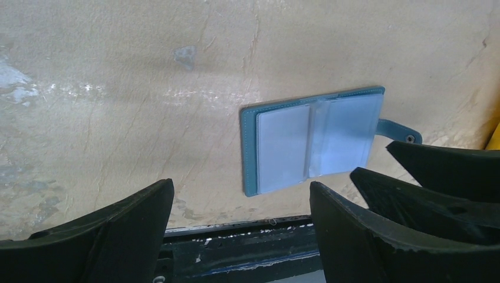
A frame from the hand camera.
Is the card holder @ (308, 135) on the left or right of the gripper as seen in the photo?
right
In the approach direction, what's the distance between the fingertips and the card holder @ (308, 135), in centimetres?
roughly 9.5 cm
